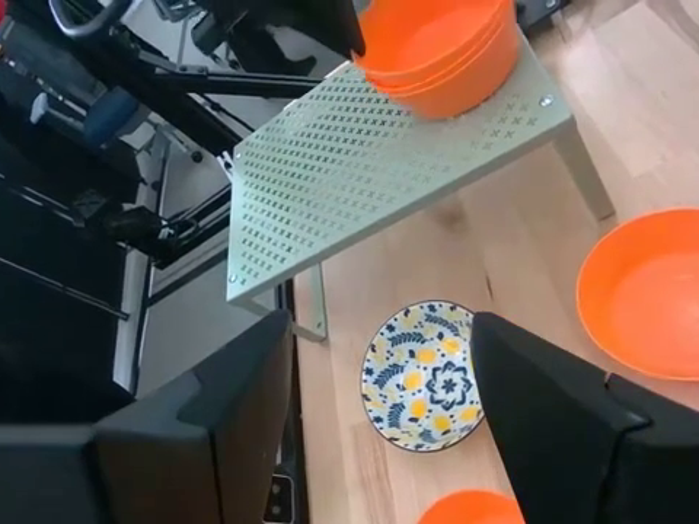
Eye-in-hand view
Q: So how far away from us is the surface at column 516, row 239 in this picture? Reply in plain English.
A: Roughly 45.3 centimetres.
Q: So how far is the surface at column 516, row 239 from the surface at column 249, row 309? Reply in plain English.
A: They're about 26.5 centimetres apart.
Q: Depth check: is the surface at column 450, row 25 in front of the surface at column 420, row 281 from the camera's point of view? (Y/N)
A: Y
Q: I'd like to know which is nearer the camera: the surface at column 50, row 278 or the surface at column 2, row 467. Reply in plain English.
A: That would be the surface at column 2, row 467.
